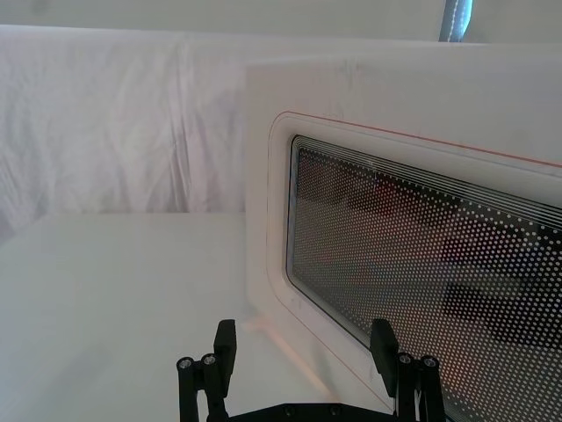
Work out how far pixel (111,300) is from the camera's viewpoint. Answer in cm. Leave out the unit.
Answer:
38.7
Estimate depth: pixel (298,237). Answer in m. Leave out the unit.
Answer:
0.277
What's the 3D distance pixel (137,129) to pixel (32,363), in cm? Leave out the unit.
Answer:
43.2
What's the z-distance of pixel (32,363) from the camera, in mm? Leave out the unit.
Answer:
302
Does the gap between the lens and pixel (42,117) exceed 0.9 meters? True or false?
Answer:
False
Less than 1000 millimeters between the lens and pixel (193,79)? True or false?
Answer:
True
